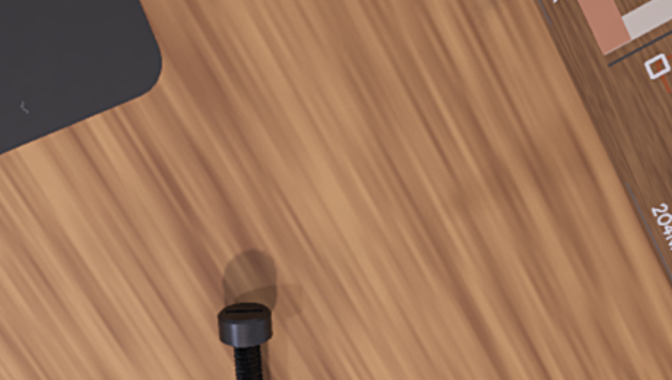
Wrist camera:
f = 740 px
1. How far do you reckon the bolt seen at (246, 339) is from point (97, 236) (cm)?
6.5
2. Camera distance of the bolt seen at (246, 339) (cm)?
24.6
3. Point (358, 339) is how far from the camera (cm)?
26.8
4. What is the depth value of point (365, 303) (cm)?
26.5
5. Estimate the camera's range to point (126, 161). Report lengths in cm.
25.1
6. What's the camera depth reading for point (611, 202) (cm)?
26.0
